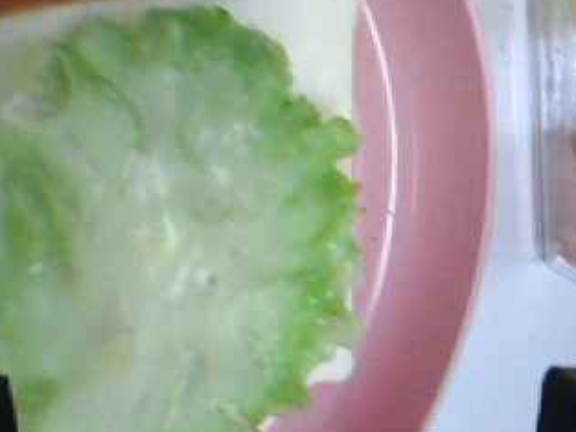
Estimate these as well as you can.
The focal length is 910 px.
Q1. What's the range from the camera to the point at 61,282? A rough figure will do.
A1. The point at 61,282 sits about 0.17 metres away.

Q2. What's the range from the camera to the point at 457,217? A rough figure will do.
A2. The point at 457,217 sits about 0.25 metres away.

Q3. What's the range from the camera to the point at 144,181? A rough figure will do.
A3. The point at 144,181 sits about 0.18 metres away.

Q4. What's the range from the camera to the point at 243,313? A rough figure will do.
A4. The point at 243,313 sits about 0.20 metres away.

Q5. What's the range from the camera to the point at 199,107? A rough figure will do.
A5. The point at 199,107 sits about 0.18 metres away.

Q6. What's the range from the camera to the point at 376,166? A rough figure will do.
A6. The point at 376,166 sits about 0.25 metres away.

